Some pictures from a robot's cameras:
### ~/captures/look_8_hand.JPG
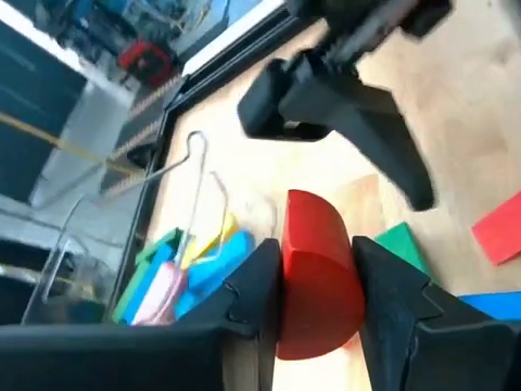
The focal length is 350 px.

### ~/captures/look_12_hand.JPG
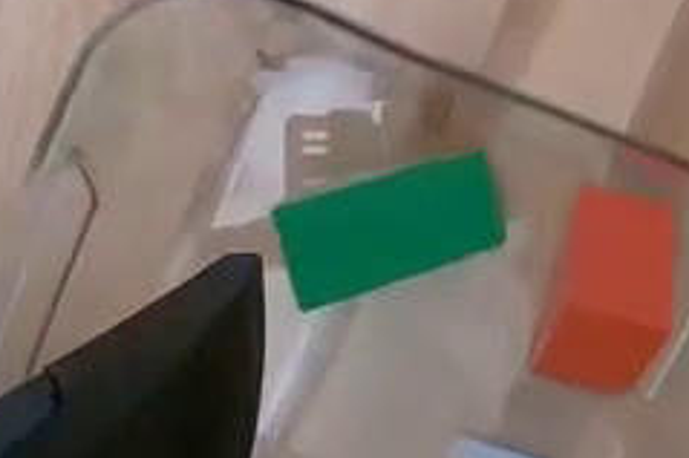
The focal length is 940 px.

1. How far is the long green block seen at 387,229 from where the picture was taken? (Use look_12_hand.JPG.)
Roughly 10.4 inches.
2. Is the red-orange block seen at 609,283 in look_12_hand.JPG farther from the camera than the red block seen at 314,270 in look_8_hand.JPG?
Yep.
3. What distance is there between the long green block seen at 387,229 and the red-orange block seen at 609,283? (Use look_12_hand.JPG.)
Roughly 2.5 inches.
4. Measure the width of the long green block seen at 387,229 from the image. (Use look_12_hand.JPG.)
Roughly 1.2 inches.
